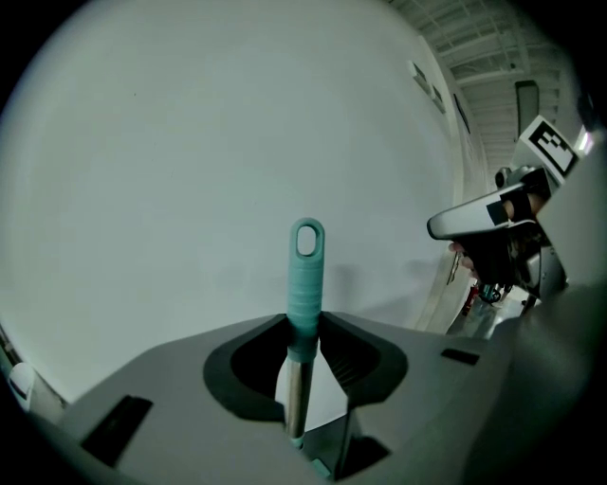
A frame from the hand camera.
**Question:** Find a mop handle and give the pixel. Not visible? Then just say unknown.
**Answer:** 305,276

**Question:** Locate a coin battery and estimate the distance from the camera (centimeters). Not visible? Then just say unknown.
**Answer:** unknown

